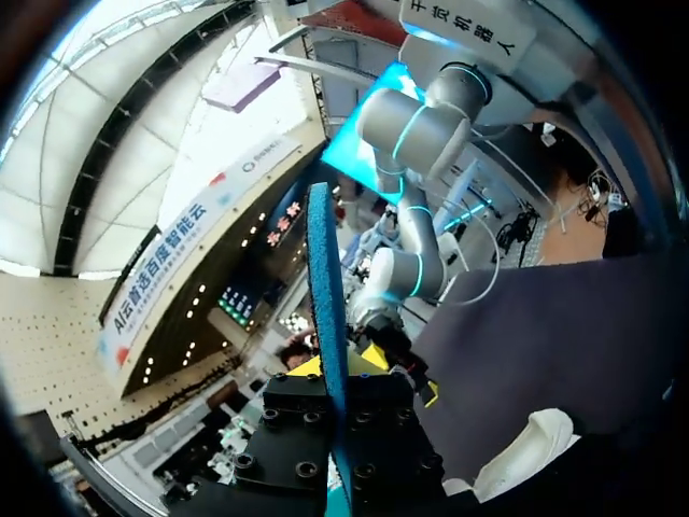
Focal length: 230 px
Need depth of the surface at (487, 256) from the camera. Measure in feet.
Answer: 7.6
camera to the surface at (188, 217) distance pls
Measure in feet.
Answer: 18.0
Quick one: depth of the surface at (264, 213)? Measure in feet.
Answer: 22.1
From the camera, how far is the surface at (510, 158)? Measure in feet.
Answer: 4.1
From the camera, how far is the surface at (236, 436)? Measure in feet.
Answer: 12.3
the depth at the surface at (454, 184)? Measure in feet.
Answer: 8.2
